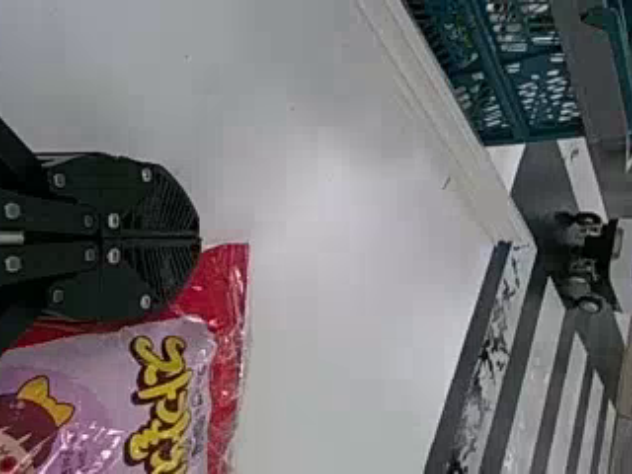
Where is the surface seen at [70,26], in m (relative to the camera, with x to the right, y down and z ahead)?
(-0.109, -0.094, 0.193)

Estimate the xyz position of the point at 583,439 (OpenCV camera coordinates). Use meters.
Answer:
(2.508, 1.901, 3.899)

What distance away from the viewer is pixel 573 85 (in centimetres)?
32.7

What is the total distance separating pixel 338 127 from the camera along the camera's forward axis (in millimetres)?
316

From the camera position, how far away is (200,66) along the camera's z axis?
9.37 inches

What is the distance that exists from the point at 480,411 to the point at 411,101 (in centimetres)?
230.3

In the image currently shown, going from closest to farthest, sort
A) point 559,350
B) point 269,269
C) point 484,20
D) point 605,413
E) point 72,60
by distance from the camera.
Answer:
point 72,60, point 269,269, point 484,20, point 559,350, point 605,413

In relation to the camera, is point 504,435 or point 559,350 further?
point 559,350

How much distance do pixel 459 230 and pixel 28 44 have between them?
0.391 m

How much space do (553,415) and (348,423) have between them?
3.603 meters

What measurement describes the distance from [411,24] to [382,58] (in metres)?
0.038

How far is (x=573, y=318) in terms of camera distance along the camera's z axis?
3490 mm

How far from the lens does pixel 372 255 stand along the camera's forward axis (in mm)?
351

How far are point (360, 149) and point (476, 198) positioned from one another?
0.607 ft

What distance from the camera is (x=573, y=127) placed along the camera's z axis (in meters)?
0.370

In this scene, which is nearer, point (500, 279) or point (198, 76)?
point (198, 76)

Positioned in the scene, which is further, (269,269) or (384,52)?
(384,52)

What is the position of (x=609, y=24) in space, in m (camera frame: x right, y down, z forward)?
(0.199, -0.144, 0.280)

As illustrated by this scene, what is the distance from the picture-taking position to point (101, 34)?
20.2 cm

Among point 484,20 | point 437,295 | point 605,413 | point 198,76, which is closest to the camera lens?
point 198,76

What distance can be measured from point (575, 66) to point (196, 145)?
283 mm

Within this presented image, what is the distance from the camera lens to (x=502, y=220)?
47.7cm

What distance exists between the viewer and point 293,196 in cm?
29.0
